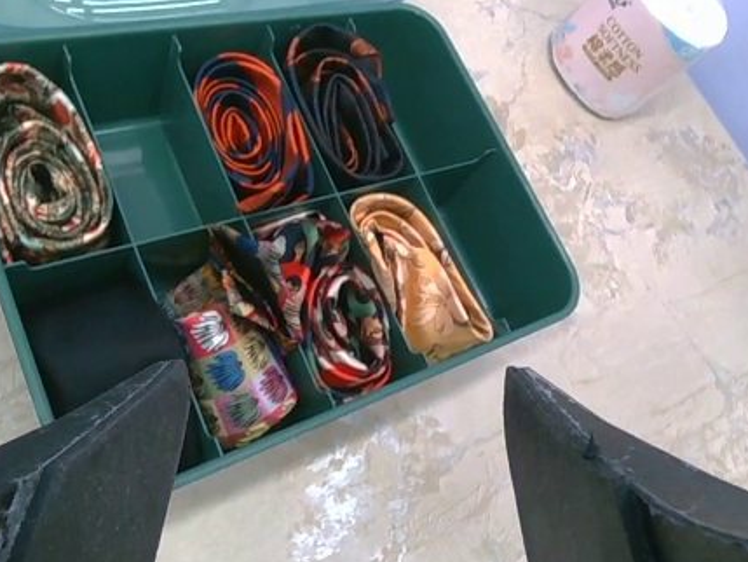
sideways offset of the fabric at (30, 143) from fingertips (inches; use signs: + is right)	-6.8
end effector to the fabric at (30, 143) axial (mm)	201
